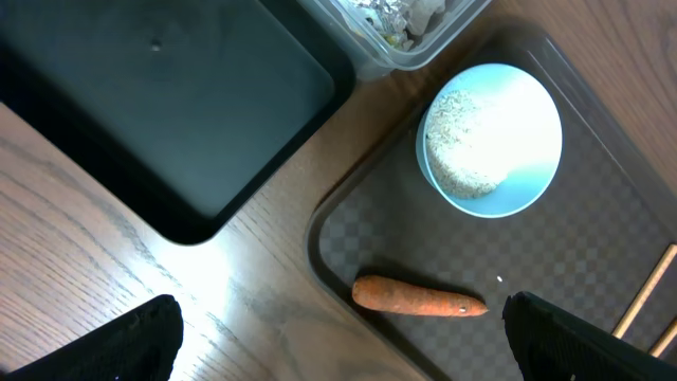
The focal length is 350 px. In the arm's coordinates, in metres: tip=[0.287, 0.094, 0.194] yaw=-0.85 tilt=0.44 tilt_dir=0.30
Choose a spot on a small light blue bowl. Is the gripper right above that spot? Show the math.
Small light blue bowl: at (488, 79)
Going straight down, the gripper lands at: (294, 216)
Error right in the picture ≈ 0.155 m
Error up in the picture ≈ 0.116 m
Picture right, in the arm's axes = (cos(yaw), sin(yaw)) = (cos(-0.85), sin(-0.85)) = (0.660, -0.751)
Picture up, in the arm's axes = (-sin(yaw), cos(yaw)) = (0.751, 0.660)
Move = error right · picture right + error up · picture up = 0.155 · (0.660, -0.751) + 0.116 · (0.751, 0.660) = (0.189, -0.040) m
Target = tip + move = (0.287, 0.094) + (0.189, -0.040) = (0.476, 0.054) m
Distance to move = √(0.189² + (-0.040)²) = 0.193 m
Lined up (within 0.02 m)? 0.193 ≥ 0.02, so no
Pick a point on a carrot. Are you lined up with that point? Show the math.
Carrot: at (386, 295)
Going straight down, the gripper lands at: (294, 216)
Error right in the picture ≈ 0.074 m
Error up in the picture ≈ -0.063 m
Picture right, in the arm's axes = (cos(yaw), sin(yaw)) = (cos(-0.85), sin(-0.85)) = (0.660, -0.751)
Picture up, in the arm's axes = (-sin(yaw), cos(yaw)) = (0.751, 0.660)
Move = error right · picture right + error up · picture up = 0.074 · (0.660, -0.751) + (-0.063) · (0.751, 0.660) = (0.002, -0.097) m
Target = tip + move = (0.287, 0.094) + (0.002, -0.097) = (0.289, -0.003) m
Distance to move = √(0.002² + (-0.097)²) = 0.097 m
Lined up (within 0.02 m)? 0.097 ≥ 0.02, so no
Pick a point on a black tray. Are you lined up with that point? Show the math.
Black tray: at (574, 250)
Going straight down, the gripper lands at: (294, 216)
Error right in the picture ≈ 0.278 m
Error up in the picture ≈ -0.037 m
Picture right, in the arm's axes = (cos(yaw), sin(yaw)) = (cos(-0.85), sin(-0.85)) = (0.660, -0.751)
Picture up, in the arm's axes = (-sin(yaw), cos(yaw)) = (0.751, 0.660)
Move = error right · picture right + error up · picture up = 0.278 · (0.660, -0.751) + (-0.037) · (0.751, 0.660) = (0.156, -0.233) m
Target = tip + move = (0.287, 0.094) + (0.156, -0.233) = (0.443, -0.139) m
Distance to move = √(0.156² + (-0.233)²) = 0.280 m
Lined up (within 0.02 m)? 0.280 ≥ 0.02, so no
